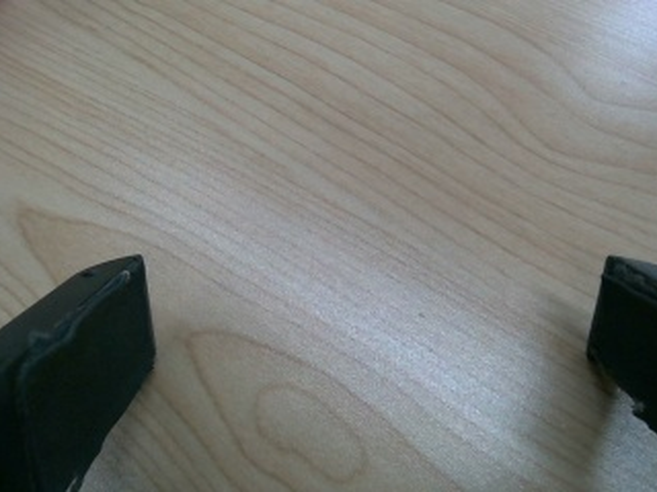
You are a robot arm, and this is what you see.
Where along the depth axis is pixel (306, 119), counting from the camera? Roughly 12.5 cm from the viewpoint.
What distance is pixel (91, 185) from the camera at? Approximately 11.5 cm.
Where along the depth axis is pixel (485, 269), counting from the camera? About 10.4 cm.
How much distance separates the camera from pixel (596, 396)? Estimated at 9.2 cm.
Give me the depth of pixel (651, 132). Somewhere near 12.3 cm.
